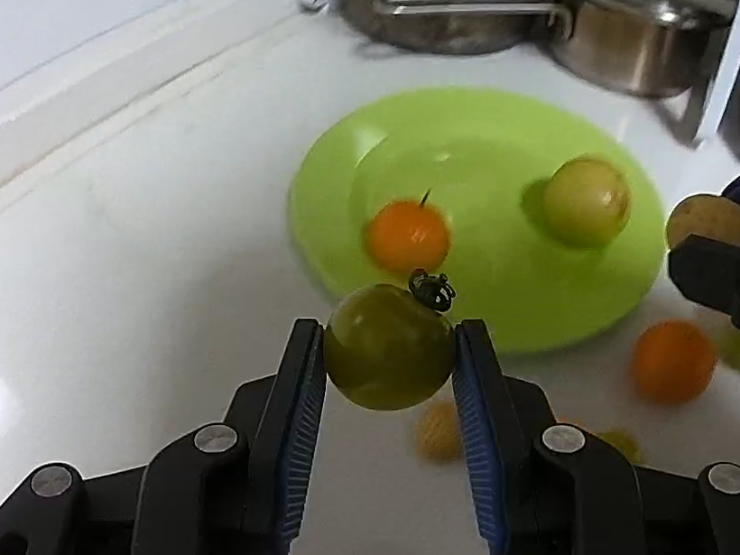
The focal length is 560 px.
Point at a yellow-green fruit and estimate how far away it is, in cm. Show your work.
Position in the image: (386, 348)
Opposite edges: (334, 312), (438, 388)
Size in pixels = sqrt((438 - 334)**2 + (388 - 312)**2) = 129 px
Actual size ~ 2.7 cm
Depth = focal length * actual size / size in pixels = 560 * 2.7 / 129 = 11.7 cm
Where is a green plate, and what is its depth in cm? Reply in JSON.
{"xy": [482, 153], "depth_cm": 36.9}
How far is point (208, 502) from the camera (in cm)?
6.6
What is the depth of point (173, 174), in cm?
35.6
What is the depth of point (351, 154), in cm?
35.3
